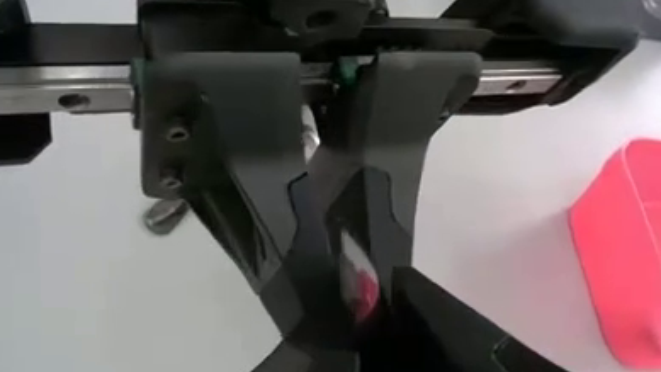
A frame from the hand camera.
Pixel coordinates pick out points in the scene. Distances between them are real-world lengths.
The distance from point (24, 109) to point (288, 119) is 6 cm.
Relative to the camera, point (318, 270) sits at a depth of 12 cm.
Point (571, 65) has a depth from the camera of 16 cm.
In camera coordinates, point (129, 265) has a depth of 29 cm.
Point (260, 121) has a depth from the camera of 11 cm.
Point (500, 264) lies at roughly 34 cm from the camera.
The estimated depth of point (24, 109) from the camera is 12 cm.
